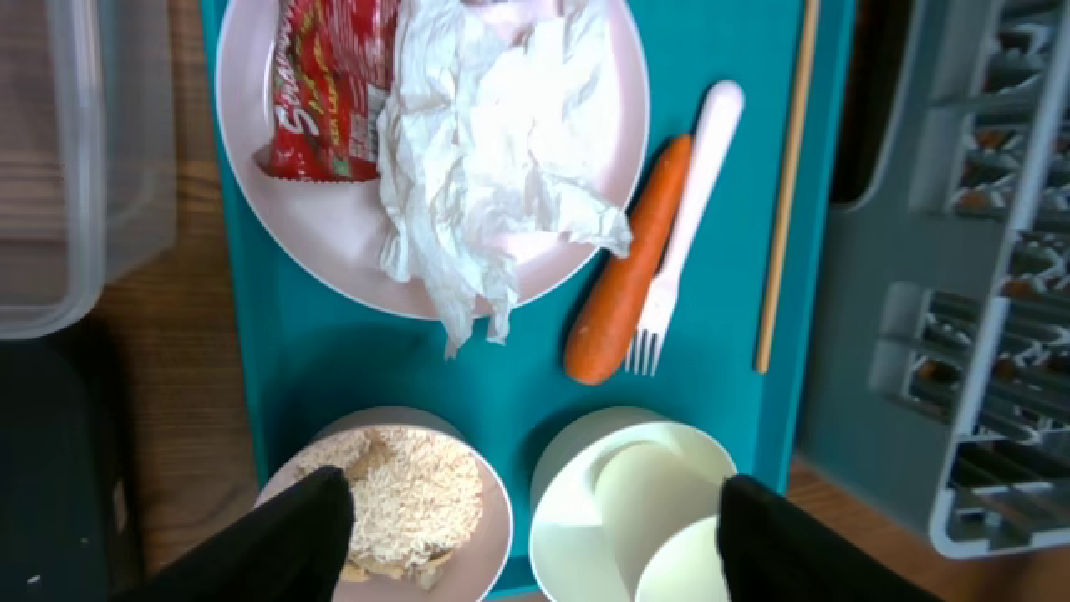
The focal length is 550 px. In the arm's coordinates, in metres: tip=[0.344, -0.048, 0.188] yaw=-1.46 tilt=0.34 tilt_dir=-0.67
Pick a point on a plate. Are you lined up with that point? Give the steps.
Plate: at (328, 226)
Going straight down, the gripper lands at: (453, 306)
Error right in the image ≈ -0.054 m
Error up in the image ≈ 0.032 m
Image right, in the arm's axes = (cos(yaw), sin(yaw)) = (cos(-1.46), sin(-1.46)) = (0.111, -0.994)
Image up, in the arm's axes = (-sin(yaw), cos(yaw)) = (0.994, 0.111)
Move = error right * image right + error up * image up = -0.054 * (0.111, -0.994) + 0.032 * (0.994, 0.111) = (0.026, 0.057) m
New position = tip + move = (0.344, -0.048) + (0.026, 0.057) = (0.370, 0.009) m
Distance to move = sqrt(0.026^2 + 0.057^2) = 0.063 m
Lined up (within 0.02 m)? 0.063 >= 0.02, so no
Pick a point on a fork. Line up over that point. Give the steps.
Fork: at (723, 107)
Going straight down, the gripper lands at: (453, 306)
Error right in the image ≈ 0.139 m
Error up in the image ≈ 0.091 m
Image right, in the arm's axes = (cos(yaw), sin(yaw)) = (cos(-1.46), sin(-1.46)) = (0.111, -0.994)
Image up, in the arm's axes = (-sin(yaw), cos(yaw)) = (0.994, 0.111)
Move = error right * image right + error up * image up = 0.139 * (0.111, -0.994) + 0.091 * (0.994, 0.111) = (0.106, -0.128) m
New position = tip + move = (0.344, -0.048) + (0.106, -0.128) = (0.450, -0.176) m
Distance to move = sqrt(0.106^2 + (-0.128)^2) = 0.166 m
Lined up already (within 0.02 m)? 0.166 >= 0.02, so no
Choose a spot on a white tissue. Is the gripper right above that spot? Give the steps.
White tissue: at (492, 117)
Going straight down, the gripper lands at: (453, 306)
Error right in the image ≈ 0.020 m
Error up in the image ≈ 0.080 m
Image right, in the arm's axes = (cos(yaw), sin(yaw)) = (cos(-1.46), sin(-1.46)) = (0.111, -0.994)
Image up, in the arm's axes = (-sin(yaw), cos(yaw)) = (0.994, 0.111)
Move = error right * image right + error up * image up = 0.020 * (0.111, -0.994) + 0.080 * (0.994, 0.111) = (0.082, -0.011) m
New position = tip + move = (0.344, -0.048) + (0.082, -0.011) = (0.426, -0.059) m
Distance to move = sqrt(0.082^2 + (-0.011)^2) = 0.083 m
Lined up (within 0.02 m)? 0.083 >= 0.02, so no
